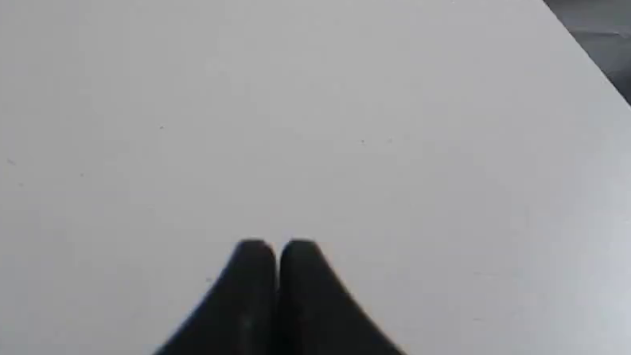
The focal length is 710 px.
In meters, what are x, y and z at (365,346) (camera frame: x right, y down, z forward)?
(0.006, 0.020, 0.086)

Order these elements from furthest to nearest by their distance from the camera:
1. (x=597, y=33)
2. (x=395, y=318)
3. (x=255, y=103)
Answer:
(x=597, y=33) > (x=255, y=103) > (x=395, y=318)

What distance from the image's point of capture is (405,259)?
389 millimetres

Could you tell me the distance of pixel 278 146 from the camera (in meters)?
0.450

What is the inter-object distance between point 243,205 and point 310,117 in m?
0.110

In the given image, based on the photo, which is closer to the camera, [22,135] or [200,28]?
[22,135]

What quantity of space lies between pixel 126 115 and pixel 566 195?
0.284 metres

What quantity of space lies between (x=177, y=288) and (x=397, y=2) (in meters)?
0.416

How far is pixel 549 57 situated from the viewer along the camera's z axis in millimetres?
625

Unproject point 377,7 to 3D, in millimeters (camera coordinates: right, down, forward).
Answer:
(57, -156, 652)

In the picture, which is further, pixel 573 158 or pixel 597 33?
pixel 597 33

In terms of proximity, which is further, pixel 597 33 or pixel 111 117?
pixel 597 33

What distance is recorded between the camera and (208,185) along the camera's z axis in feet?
1.328

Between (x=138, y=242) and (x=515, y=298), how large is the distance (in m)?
0.197

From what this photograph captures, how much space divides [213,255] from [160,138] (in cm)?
10.5

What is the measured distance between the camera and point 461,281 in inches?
15.09

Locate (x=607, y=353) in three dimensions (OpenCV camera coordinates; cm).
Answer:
(14.2, 8.5, 36.4)

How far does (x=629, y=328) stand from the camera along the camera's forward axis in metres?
0.380

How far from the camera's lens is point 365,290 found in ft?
1.195

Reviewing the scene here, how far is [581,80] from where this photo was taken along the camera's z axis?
0.601m

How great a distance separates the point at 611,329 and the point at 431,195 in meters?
0.120

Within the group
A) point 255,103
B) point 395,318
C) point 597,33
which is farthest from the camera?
point 597,33

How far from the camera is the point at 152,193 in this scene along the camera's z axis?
0.390 m
